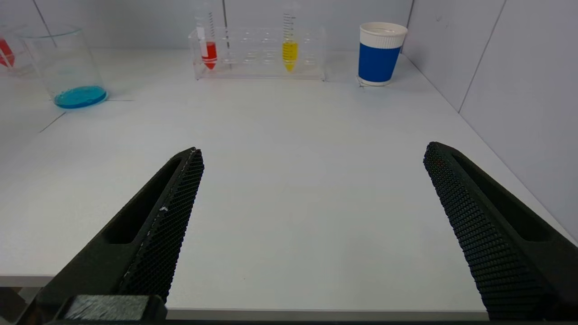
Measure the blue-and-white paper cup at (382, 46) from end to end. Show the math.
True span: about 10.9 cm
Endpoints: (381, 85), (384, 22)
Span in pixels = sqrt((384 - 381)^2 + (85 - 22)^2) = 63 px
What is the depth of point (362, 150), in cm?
37.2
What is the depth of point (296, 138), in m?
0.39
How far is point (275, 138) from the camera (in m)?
0.39
